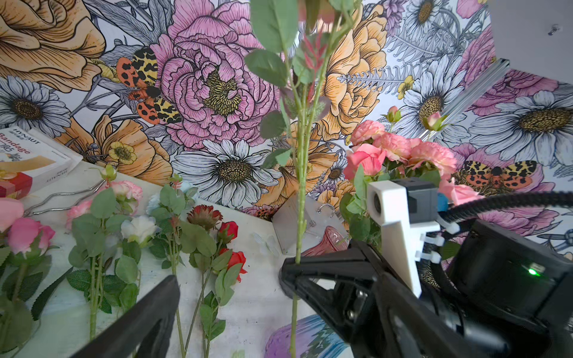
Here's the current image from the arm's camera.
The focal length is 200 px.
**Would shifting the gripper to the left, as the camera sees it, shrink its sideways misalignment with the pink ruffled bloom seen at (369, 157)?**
no

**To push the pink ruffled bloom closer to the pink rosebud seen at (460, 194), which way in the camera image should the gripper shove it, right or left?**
right

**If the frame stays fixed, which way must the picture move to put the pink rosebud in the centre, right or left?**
left

